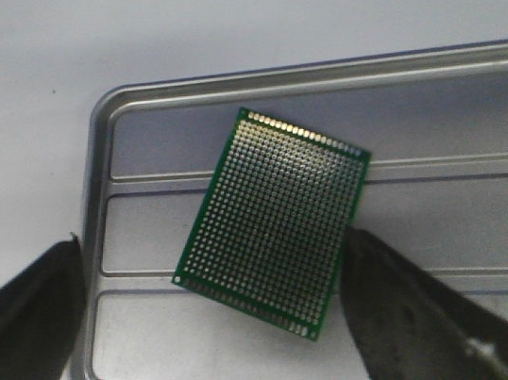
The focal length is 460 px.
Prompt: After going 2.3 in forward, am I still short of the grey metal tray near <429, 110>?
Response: Yes.

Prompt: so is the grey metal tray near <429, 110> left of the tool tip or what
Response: No.

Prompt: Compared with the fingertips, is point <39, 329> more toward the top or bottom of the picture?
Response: Bottom.

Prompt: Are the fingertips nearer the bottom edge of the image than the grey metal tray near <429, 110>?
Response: Yes.

